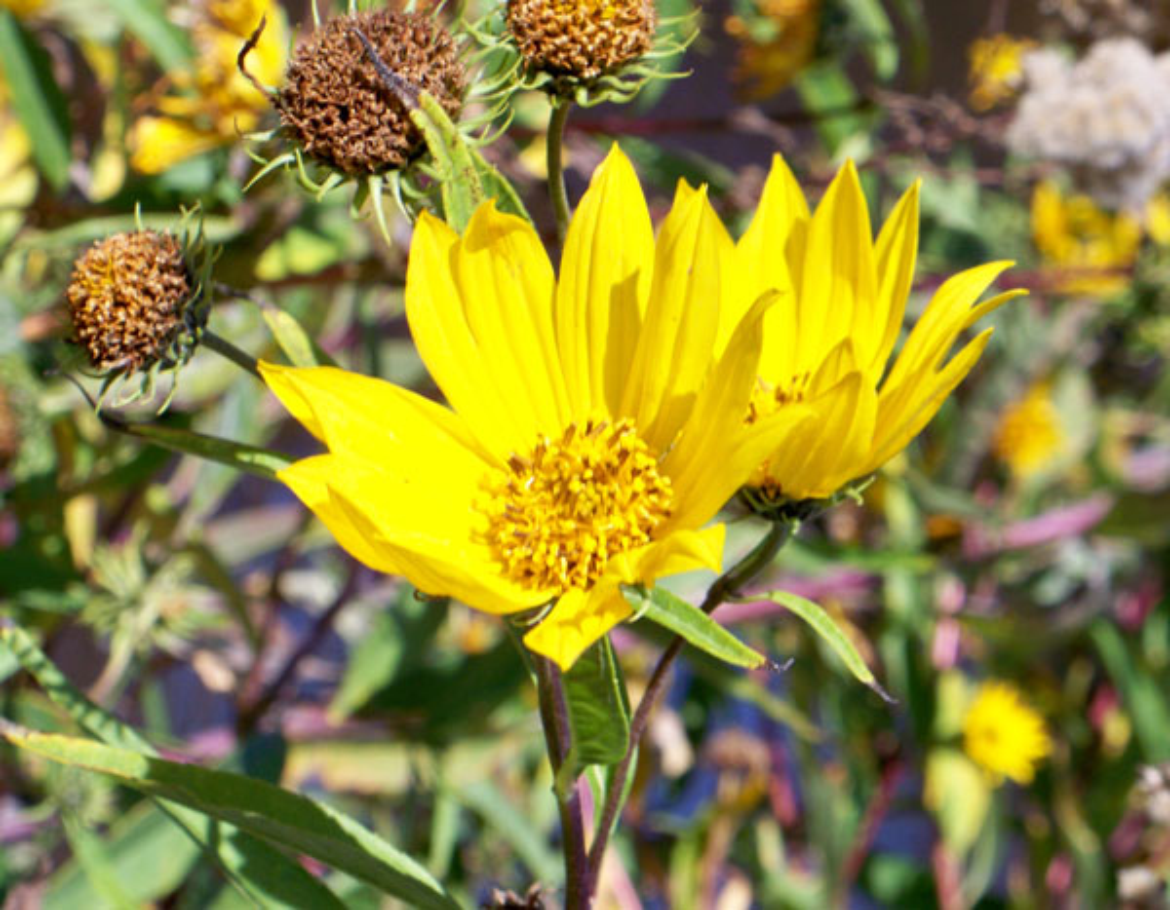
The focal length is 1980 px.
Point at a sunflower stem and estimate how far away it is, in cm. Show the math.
Position in the image: (662, 675)
Endpoints: (587, 889), (782, 519)
Size in pixels = √((782 - 587)² + (889 - 519)²) = 418 px
Physical size ≈ 5.1 cm
Depth = focal length × physical size / size in pixels = 1980 × 5.1 / 418 = 24.2 cm
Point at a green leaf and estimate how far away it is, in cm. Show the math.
Position in the image: (205, 447)
Endpoints: (102, 419), (287, 466)
Size in pixels = √((287 - 102)² + (466 - 419)²) = 191 px
Physical size ≈ 2.4 cm
Depth = focal length × physical size / size in pixels = 1980 × 2.4 / 191 = 24.9 cm
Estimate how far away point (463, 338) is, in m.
0.24
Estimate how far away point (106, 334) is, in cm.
24.3
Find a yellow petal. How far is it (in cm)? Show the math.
Position in the image: (603, 287)
Endpoints: (587, 416), (619, 149)
Size in pixels = √((619 - 587)² + (416 - 149)²) = 269 px
Physical size ≈ 3.3 cm
Depth = focal length × physical size / size in pixels = 1980 × 3.3 / 269 = 24.3 cm
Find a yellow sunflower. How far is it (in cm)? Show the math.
Position in the image: (546, 414)
Endpoints: (359, 558), (730, 265)
Size in pixels = √((730 - 359)² + (558 - 265)²) = 473 px
Physical size ≈ 5.8 cm
Depth = focal length × physical size / size in pixels = 1980 × 5.8 / 473 = 24.3 cm
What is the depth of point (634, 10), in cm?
24.7
